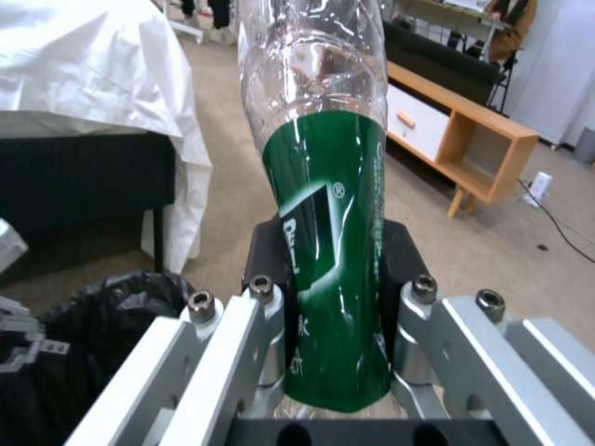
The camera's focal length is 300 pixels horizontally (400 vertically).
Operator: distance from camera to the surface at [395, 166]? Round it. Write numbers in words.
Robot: One hundred eighty-one centimetres
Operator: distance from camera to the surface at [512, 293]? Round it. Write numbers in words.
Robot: One hundred eighteen centimetres
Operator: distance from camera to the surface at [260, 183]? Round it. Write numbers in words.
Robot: One hundred thirty-one centimetres
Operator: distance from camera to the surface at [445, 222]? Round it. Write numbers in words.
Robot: One hundred forty-seven centimetres
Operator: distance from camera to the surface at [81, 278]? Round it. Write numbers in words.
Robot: Seventy-eight centimetres
